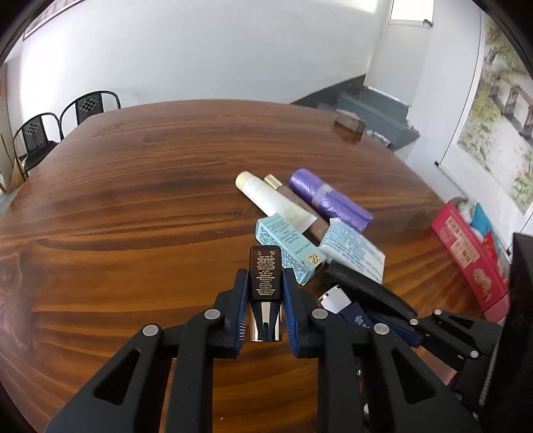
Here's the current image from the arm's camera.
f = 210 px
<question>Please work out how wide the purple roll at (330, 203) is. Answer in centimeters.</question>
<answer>From the image, the width of the purple roll at (330, 203) is estimated at 3.3 centimeters.</answer>
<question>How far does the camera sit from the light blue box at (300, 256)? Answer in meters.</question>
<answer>From where the picture was taken, the light blue box at (300, 256) is about 0.160 meters away.</answer>
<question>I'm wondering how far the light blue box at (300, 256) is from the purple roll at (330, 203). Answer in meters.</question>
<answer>A straight line from the purple roll at (330, 203) to the light blue box at (300, 256) would be 0.087 meters long.</answer>
